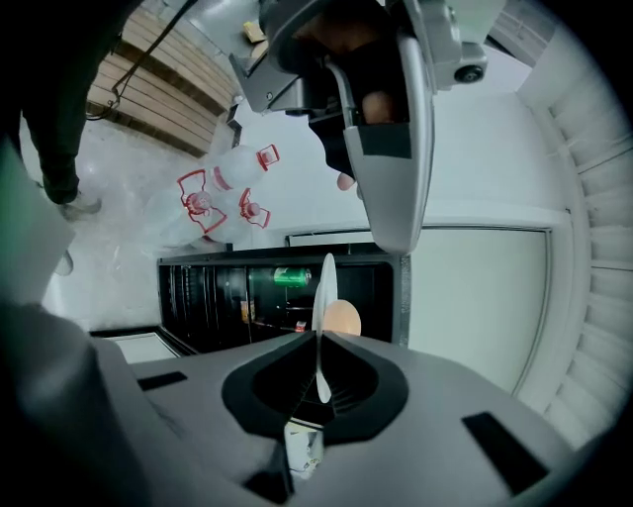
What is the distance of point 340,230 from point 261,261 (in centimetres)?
64.9

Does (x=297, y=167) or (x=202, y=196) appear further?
(x=297, y=167)

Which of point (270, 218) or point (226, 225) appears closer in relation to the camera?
point (226, 225)

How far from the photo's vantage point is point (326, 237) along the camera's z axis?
0.932 meters

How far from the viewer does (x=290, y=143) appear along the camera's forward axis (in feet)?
2.858

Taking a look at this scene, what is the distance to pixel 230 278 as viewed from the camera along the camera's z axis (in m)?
0.663

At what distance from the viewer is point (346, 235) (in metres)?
0.911

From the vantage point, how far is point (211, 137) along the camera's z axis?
0.749m

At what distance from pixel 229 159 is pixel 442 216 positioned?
1191mm

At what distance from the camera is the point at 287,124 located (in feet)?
2.898

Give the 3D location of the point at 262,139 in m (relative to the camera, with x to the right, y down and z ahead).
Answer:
(-0.424, -0.873, 0.925)

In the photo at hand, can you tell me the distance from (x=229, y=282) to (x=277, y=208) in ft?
1.641

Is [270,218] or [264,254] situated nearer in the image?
[264,254]

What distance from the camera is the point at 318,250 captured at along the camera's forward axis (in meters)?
0.285

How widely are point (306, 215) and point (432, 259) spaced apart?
828 mm

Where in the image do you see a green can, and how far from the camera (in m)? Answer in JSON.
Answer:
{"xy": [278, 279], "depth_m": 0.462}

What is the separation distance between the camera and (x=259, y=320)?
59.0 cm

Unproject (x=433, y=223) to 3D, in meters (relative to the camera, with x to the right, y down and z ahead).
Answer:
(0.677, -0.187, 0.749)
